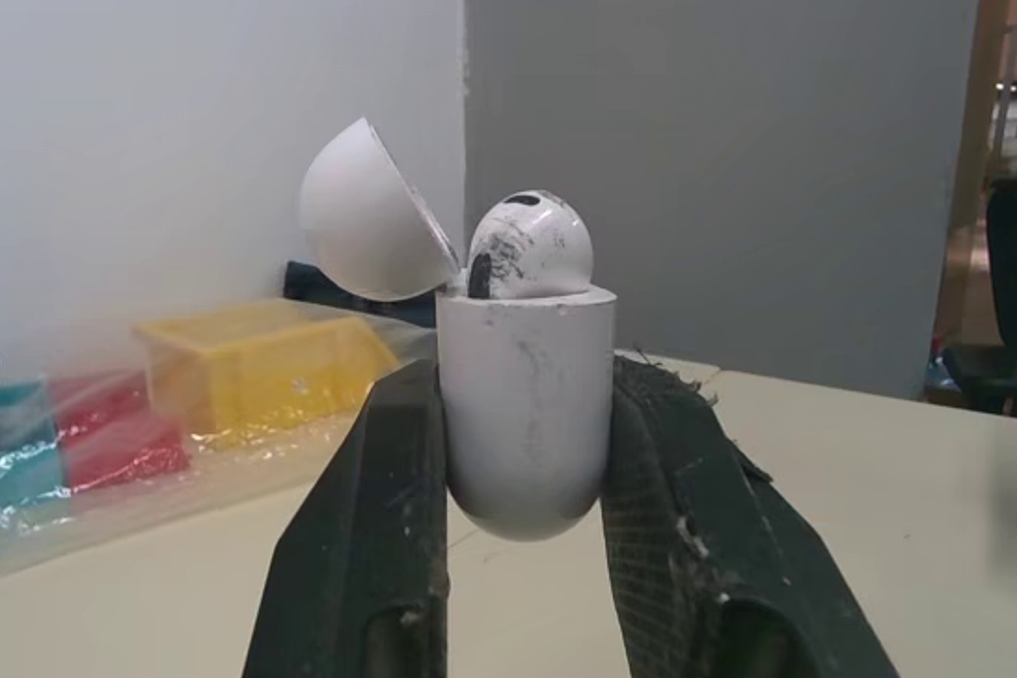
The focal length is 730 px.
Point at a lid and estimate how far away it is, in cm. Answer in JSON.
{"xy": [375, 239], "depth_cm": 8.3}
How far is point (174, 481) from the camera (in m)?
0.46
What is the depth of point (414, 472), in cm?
7.1
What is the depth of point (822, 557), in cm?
6.3
